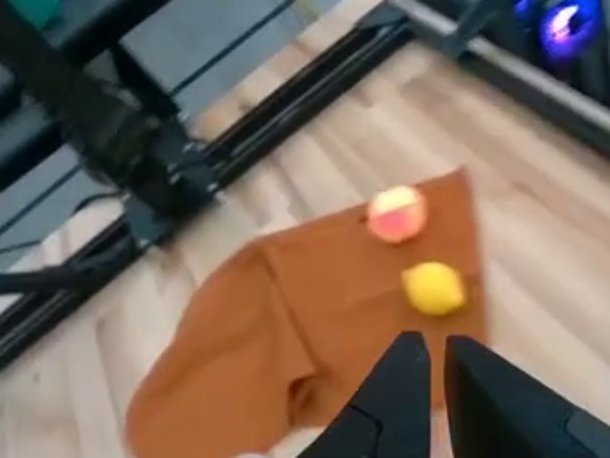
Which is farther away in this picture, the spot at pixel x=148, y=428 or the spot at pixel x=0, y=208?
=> the spot at pixel x=0, y=208
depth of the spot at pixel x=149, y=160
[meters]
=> 0.698 metres
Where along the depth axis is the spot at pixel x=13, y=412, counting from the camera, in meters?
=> 0.695 metres
